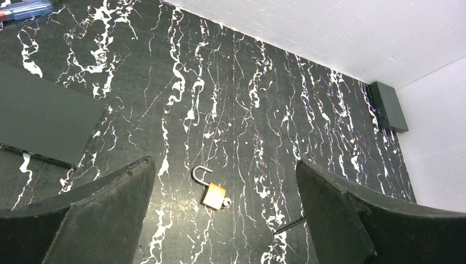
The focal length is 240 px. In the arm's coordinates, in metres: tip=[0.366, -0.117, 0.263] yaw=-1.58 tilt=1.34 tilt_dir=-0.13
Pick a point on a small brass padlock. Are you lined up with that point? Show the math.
Small brass padlock: pixel (214, 200)
Where the gripper would land if it went straight down: (149, 208)
Gap right in the image ≈ 0.099 m
Gap up in the image ≈ 0.018 m
Image right, in the arm's axes = (cos(yaw), sin(yaw)) = (cos(-1.58), sin(-1.58)) = (-0.009, -1.000)
Image up, in the arm's axes = (-sin(yaw), cos(yaw)) = (1.000, -0.009)
Move = gap right × image right + gap up × image up = 0.099 × (-0.009, -1.000) + 0.018 × (1.000, -0.009) = (0.017, -0.099) m
Target = tip + move = (0.366, -0.117) + (0.017, -0.099) = (0.383, -0.216) m
Length of the move = √(0.017² + (-0.099)²) = 0.100 m
Lined up (within 0.02 m)? 0.100 ≥ 0.02, so no
